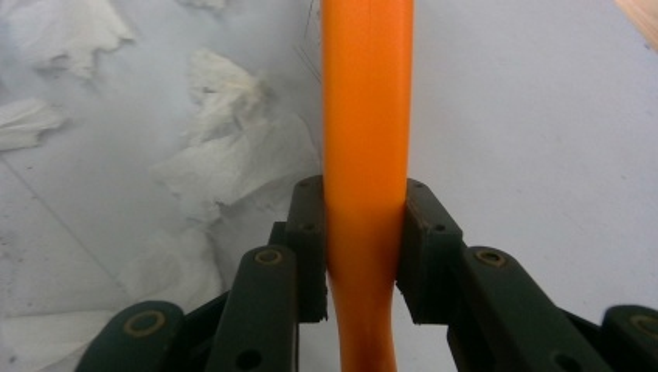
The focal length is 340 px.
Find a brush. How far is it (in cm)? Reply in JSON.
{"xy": [365, 117], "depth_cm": 8.0}
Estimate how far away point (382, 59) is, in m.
0.077
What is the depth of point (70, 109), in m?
0.146
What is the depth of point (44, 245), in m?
0.141
